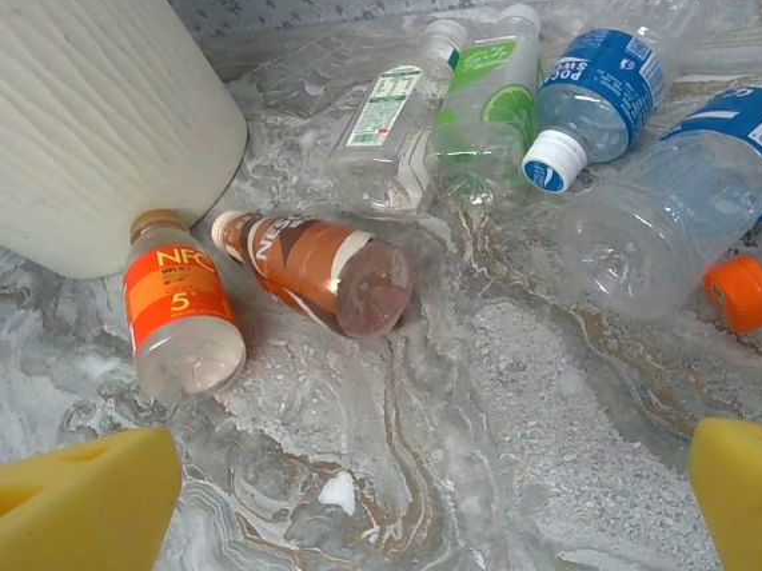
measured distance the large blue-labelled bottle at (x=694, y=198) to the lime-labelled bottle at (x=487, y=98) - 5.3 inches
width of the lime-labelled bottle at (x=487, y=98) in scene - 2.1 inches
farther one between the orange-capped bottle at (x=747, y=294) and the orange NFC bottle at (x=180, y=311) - The orange NFC bottle
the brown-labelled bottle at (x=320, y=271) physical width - 2.0 inches
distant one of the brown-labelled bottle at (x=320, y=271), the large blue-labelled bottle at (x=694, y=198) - The brown-labelled bottle
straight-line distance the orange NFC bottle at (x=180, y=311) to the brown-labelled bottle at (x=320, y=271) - 3.5 inches
